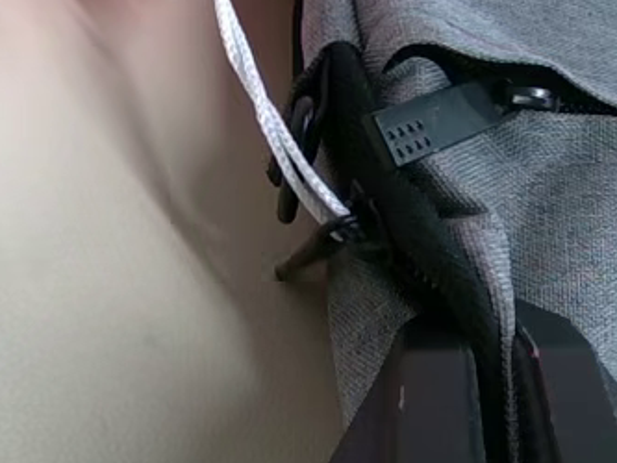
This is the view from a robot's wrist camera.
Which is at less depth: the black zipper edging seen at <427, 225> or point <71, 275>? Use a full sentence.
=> Comparing the black zipper edging seen at <427, 225> with point <71, 275>, the nearer to the camera is the black zipper edging seen at <427, 225>.
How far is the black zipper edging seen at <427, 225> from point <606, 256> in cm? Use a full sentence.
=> The Euclidean distance from the black zipper edging seen at <427, 225> to point <606, 256> measures 3.6 centimeters.
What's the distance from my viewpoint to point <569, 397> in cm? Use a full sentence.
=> The z-distance from the camera to point <569, 397> is 6.8 centimeters.
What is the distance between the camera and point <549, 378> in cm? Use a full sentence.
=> The estimated depth of point <549, 378> from the camera is 7.0 centimeters.
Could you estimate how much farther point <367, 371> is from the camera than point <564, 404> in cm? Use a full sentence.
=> The difference in camera distance, point <367, 371> minus point <564, 404>, is 2.6 centimeters.
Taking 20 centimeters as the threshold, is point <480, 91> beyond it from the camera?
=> no
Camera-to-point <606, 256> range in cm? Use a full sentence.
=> The distance from the camera to point <606, 256> is 10.5 centimeters.
